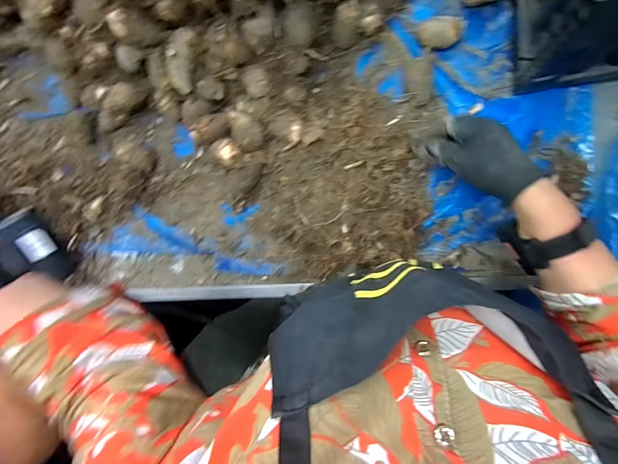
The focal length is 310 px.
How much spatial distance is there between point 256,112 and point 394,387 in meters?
0.413

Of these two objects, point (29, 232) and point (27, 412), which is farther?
point (27, 412)

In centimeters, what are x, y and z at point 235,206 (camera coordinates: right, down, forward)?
(-12.2, -4.2, 51.4)

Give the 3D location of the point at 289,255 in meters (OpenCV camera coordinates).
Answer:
(-0.032, 0.038, 0.507)

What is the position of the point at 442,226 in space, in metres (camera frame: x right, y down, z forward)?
(0.204, -0.009, 0.474)

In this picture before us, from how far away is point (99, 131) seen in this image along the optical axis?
0.544 metres

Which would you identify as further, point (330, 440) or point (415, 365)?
point (415, 365)

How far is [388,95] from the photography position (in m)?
0.471

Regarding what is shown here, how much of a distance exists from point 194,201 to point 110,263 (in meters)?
0.214

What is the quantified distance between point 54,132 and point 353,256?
1.889 feet

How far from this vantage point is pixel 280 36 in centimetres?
42.4

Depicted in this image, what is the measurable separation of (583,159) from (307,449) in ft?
1.701

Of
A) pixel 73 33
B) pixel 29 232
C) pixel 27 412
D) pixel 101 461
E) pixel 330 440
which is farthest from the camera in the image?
pixel 73 33

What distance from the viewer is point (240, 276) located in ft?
1.709

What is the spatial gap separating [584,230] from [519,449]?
23.2cm

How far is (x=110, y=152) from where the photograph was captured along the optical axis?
0.549m

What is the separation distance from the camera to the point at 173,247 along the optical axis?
0.548 m

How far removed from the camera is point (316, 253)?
1.598 ft

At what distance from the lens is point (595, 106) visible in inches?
17.14

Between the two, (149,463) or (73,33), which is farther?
(73,33)

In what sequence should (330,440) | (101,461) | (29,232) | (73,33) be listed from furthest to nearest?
(73,33) → (29,232) → (101,461) → (330,440)

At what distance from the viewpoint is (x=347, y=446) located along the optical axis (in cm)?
18.9

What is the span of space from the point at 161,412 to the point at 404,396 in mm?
189
